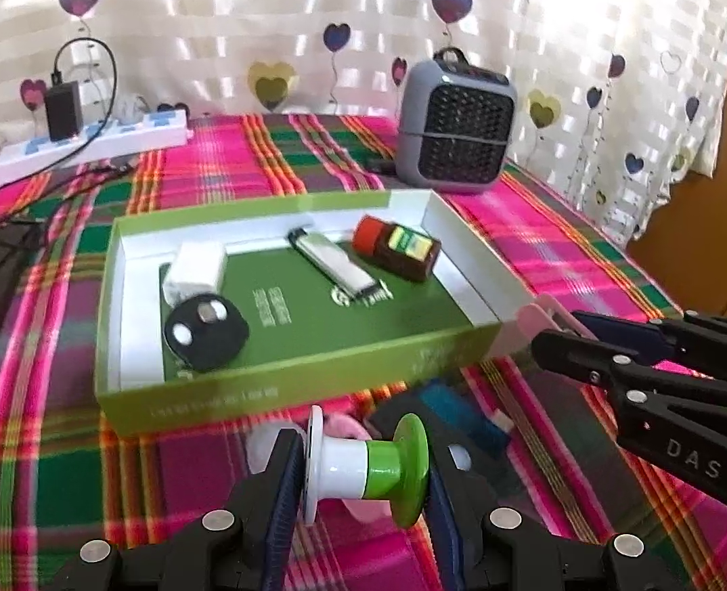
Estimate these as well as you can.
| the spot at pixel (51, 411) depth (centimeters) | 16.3 |
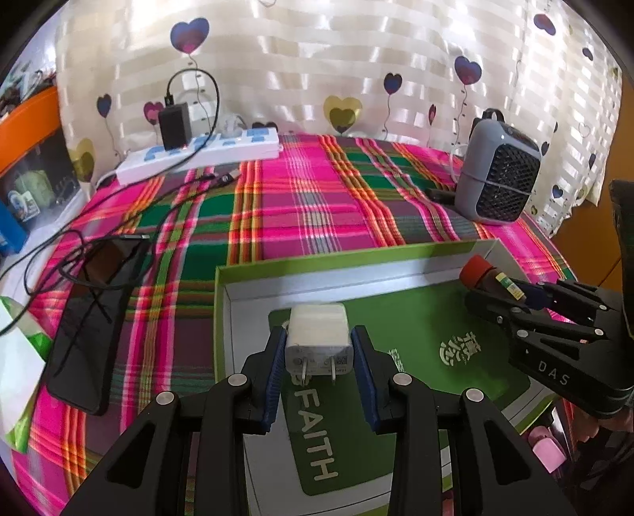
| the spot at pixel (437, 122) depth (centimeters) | 39.3 |
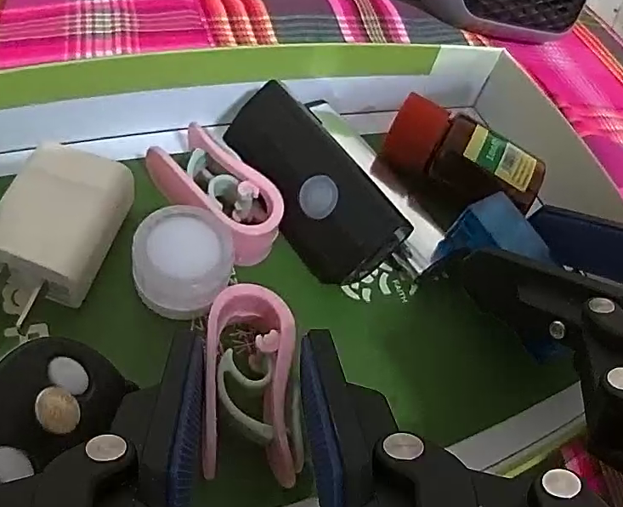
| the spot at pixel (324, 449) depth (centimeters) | 8.4 |
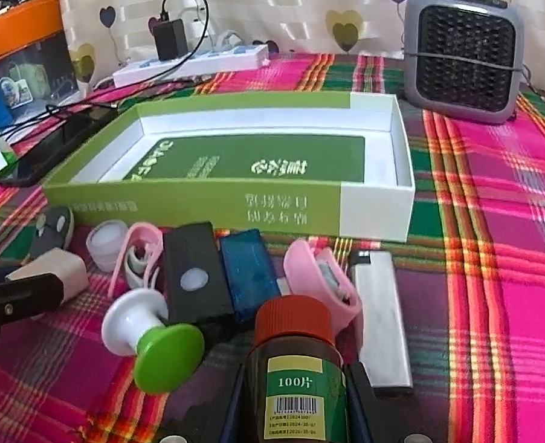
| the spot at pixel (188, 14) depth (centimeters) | 58.0 |
